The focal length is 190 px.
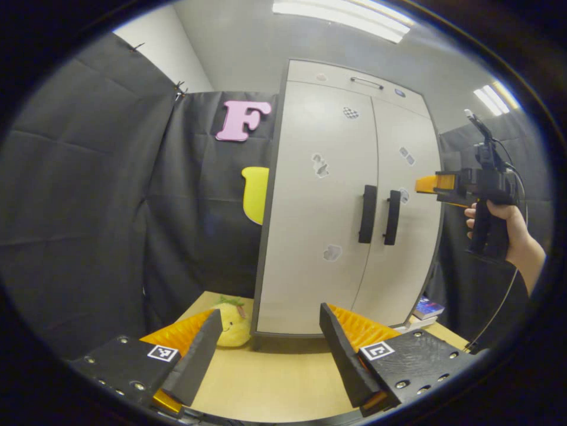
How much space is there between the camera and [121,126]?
1.776ft

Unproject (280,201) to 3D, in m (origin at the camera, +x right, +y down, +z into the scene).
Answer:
(-0.006, -0.031, 0.441)

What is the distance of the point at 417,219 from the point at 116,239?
3.727ft

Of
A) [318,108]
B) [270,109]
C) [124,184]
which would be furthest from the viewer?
[270,109]

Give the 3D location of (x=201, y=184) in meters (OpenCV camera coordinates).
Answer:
(-0.440, -0.174, 0.935)

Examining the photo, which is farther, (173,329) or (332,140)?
(332,140)

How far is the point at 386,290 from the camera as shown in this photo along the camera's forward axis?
0.45m

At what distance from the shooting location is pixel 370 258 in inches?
17.63

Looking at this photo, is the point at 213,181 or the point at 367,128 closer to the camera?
the point at 367,128

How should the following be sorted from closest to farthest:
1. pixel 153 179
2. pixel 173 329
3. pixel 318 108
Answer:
pixel 173 329
pixel 318 108
pixel 153 179

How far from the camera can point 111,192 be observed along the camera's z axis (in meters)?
0.56

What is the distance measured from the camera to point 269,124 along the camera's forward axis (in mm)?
1014

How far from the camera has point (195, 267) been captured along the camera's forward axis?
931mm

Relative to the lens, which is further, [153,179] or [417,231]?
[153,179]

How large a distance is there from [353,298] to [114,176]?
104.4 cm

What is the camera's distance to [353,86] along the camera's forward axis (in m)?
0.43

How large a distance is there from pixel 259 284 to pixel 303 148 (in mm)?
401

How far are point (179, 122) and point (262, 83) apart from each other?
1.82m

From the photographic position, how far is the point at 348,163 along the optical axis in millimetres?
442

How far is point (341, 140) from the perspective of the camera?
439 mm

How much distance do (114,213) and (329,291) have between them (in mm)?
897

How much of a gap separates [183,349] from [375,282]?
0.51m

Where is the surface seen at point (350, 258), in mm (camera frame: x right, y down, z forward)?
(173, 129, 448)
